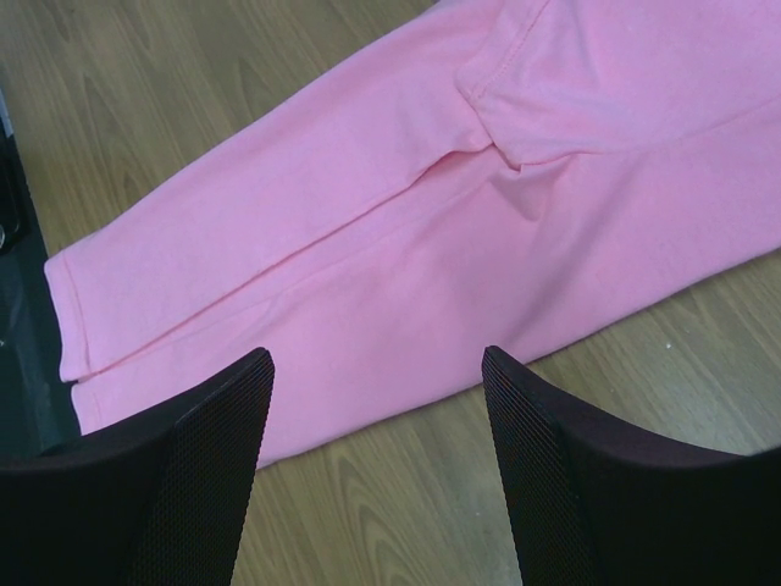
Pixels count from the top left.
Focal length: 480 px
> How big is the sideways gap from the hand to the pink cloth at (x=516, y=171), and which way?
It's 7.3 cm right.
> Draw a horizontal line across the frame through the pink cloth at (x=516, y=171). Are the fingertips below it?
Yes.
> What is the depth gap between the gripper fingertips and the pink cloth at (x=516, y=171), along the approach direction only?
The pink cloth at (x=516, y=171) is 14.0 cm ahead.
